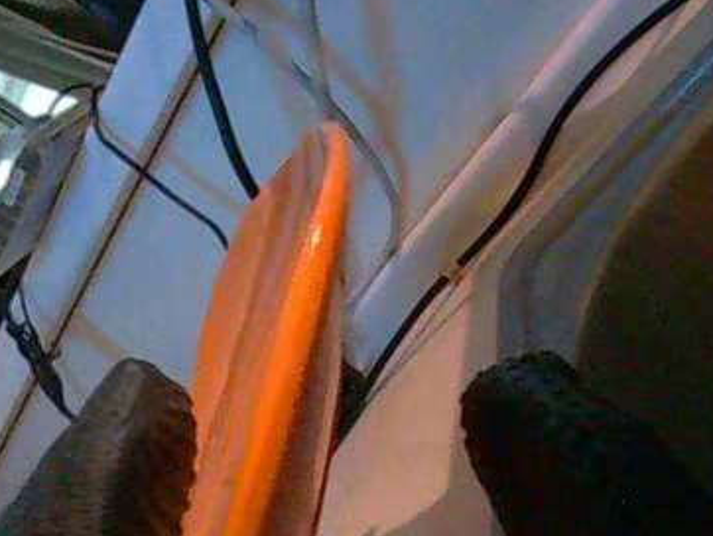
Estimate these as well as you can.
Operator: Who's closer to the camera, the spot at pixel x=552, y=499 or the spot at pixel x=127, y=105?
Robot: the spot at pixel x=552, y=499
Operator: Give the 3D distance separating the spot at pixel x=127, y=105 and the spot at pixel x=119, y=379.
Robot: Close to 39.3 cm.
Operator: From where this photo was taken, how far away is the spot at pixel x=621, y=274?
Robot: That's 33.1 cm.
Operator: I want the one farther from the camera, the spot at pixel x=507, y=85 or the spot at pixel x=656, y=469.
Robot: The spot at pixel x=507, y=85 is more distant.
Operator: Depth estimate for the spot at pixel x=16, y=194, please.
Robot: I'd say 45.7 cm.
